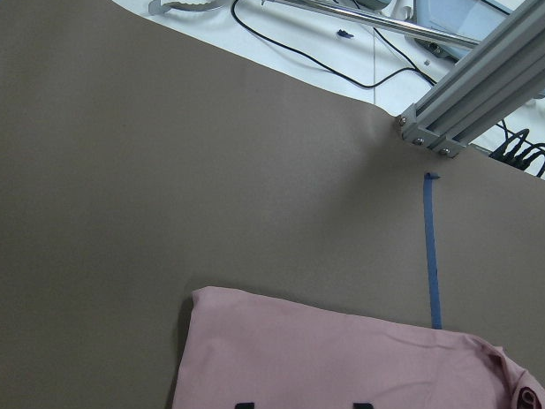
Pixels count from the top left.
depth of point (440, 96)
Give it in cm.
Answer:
36.6 centimeters
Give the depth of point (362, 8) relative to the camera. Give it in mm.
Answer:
680 millimeters
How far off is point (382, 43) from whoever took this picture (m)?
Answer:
0.664 meters
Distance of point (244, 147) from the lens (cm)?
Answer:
33.8 centimeters
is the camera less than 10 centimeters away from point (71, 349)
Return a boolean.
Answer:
false
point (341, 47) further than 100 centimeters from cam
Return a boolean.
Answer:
false
